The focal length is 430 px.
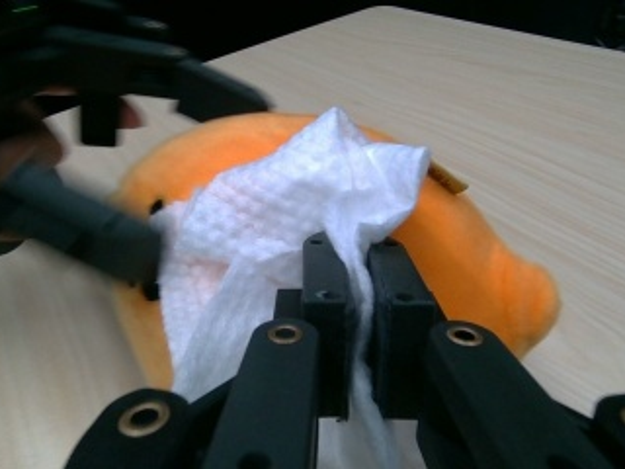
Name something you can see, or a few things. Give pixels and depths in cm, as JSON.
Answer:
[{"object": "fruit", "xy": [479, 264], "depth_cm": 12.2}, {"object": "wipe", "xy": [284, 235], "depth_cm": 10.5}]

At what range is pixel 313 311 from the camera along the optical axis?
0.244ft

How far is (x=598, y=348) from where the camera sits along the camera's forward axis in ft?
0.621

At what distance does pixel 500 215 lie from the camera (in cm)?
26.1

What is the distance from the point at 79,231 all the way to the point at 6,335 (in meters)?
0.170

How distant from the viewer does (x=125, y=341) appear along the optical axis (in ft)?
0.703

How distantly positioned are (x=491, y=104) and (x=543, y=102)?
0.044 m

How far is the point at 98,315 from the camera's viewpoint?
0.752 feet

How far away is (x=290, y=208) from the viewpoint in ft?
0.340

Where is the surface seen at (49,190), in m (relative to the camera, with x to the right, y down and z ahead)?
(-0.064, -0.011, 0.102)

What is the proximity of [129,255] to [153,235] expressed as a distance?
1.1cm

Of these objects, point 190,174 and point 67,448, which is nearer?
point 190,174

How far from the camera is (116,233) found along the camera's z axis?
0.338ft

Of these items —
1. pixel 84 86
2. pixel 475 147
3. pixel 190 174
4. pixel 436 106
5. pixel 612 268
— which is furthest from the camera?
pixel 436 106

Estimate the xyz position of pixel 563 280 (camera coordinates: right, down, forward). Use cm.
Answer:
(12.9, 2.4, 21.9)

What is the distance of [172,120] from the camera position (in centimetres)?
40.3

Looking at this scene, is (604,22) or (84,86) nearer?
(84,86)

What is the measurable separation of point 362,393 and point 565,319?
6.47 inches
